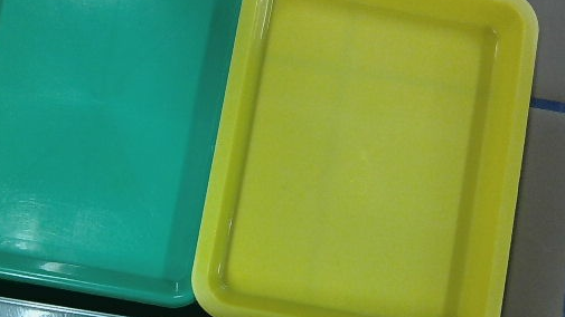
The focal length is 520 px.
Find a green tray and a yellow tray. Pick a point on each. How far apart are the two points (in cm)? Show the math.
Green tray: at (65, 181), depth ≈ 46.2 cm
Yellow tray: at (358, 212), depth ≈ 46.7 cm
Difference in the image plane ≈ 26.2 cm
Depth difference = 46.7 − 46.2 = 0.5 cm
Total distance = √(difference in the image plane² + depth difference²) = √(26.2² + 0.5²) = 26.2 cm
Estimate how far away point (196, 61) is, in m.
0.474
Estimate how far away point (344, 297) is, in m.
0.461
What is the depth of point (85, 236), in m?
0.459
